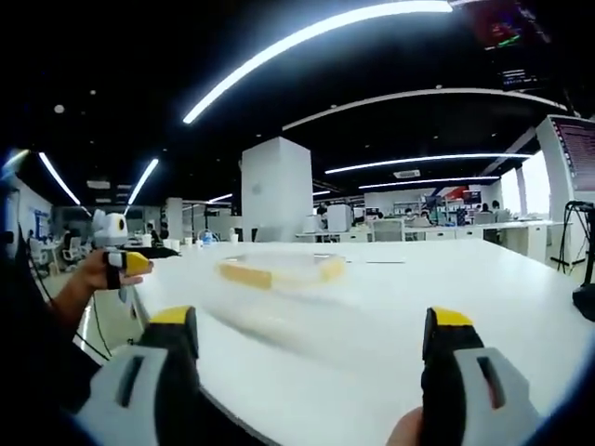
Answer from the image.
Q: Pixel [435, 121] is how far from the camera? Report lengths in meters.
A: 2.71 m.
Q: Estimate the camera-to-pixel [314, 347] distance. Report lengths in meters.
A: 0.19 m.
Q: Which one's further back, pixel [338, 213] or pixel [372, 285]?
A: Pixel [338, 213].
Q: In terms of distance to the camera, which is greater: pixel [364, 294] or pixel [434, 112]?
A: Pixel [434, 112].
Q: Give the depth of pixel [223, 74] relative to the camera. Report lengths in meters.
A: 1.73 m.
